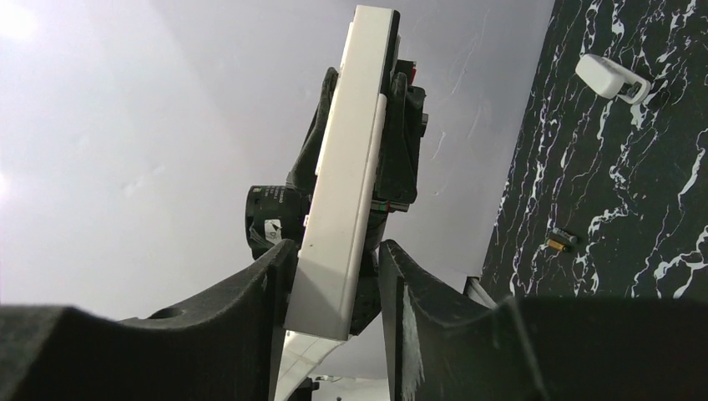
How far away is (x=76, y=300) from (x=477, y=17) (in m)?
0.957

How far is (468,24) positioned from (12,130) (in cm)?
85.0

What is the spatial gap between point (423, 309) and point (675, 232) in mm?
437

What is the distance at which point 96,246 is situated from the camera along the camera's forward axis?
2.311 ft

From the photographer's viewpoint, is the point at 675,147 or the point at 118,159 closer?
the point at 675,147

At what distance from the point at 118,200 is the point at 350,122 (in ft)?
2.309

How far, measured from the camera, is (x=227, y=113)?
666 millimetres

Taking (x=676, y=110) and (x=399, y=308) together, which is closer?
(x=399, y=308)

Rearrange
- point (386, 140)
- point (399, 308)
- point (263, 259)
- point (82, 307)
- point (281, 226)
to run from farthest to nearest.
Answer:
point (82, 307), point (281, 226), point (386, 140), point (263, 259), point (399, 308)

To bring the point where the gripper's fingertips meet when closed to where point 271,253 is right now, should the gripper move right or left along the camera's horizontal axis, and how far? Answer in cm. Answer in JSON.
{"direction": "left", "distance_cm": 2.1}

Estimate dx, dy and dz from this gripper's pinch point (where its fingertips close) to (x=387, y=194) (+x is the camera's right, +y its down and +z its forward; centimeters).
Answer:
(2.7, -2.3, 5.7)

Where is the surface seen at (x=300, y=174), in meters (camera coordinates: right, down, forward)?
(-0.031, -0.017, 0.207)

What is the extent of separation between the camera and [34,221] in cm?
68.3

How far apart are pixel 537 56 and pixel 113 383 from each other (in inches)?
31.45

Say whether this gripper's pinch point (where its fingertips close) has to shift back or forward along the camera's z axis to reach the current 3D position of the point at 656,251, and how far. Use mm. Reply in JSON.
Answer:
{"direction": "forward", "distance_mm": 240}

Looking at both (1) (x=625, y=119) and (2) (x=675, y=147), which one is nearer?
(2) (x=675, y=147)

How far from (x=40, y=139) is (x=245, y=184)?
0.372 m

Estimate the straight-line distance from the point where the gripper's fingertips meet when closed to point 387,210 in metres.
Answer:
0.081

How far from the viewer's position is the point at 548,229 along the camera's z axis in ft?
1.867

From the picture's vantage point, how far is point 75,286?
71.9 centimetres

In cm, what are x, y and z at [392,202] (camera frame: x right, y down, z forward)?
(2.3, -0.1, 21.6)

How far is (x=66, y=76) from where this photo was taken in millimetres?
632

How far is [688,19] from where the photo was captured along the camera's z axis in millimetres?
398

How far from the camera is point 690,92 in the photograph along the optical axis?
0.381 metres

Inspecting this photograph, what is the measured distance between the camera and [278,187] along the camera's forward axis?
0.310 metres

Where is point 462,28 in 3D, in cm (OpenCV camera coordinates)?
(20.0, -32.4, 66.4)

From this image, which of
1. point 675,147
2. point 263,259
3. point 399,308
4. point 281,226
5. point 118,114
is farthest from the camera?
point 118,114
